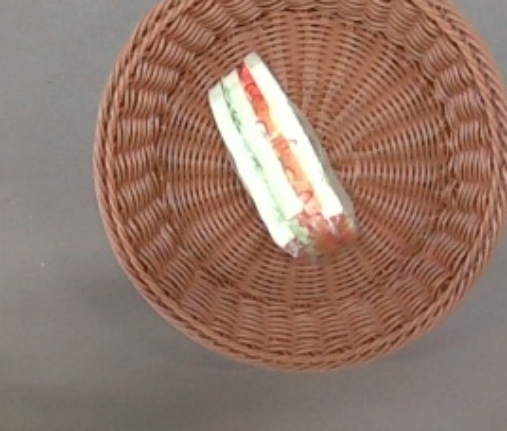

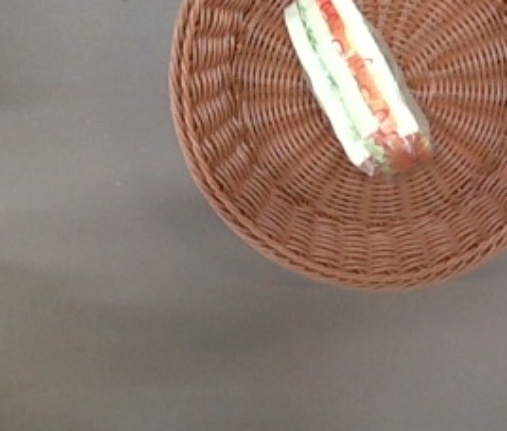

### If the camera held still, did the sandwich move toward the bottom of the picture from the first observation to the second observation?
no

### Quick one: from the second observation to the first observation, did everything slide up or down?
down

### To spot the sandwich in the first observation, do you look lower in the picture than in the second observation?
yes

